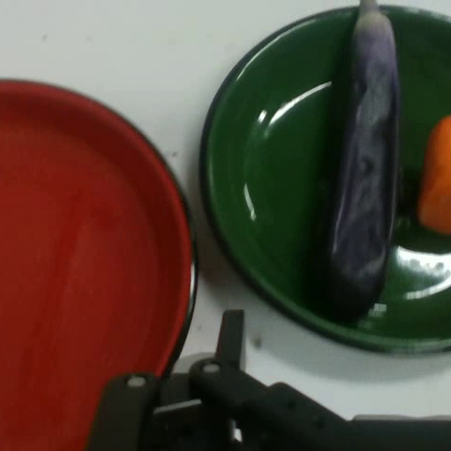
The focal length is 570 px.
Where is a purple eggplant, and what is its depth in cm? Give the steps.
Pixel: (363, 187)
Edges: (341, 155), (397, 162)
Span in pixels = √((397 − 341)² + (162 − 155)²) = 56 px
Physical span ≈ 3.1 cm
Distance = focal length × physical span / span in pixels = 570 × 3.1 / 56 = 31.6 cm
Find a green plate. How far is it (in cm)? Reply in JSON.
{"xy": [265, 187], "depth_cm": 35.0}
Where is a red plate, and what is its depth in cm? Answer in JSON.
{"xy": [67, 263], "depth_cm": 32.4}
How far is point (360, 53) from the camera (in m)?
0.34
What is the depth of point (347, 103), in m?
0.33
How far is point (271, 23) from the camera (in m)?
0.40
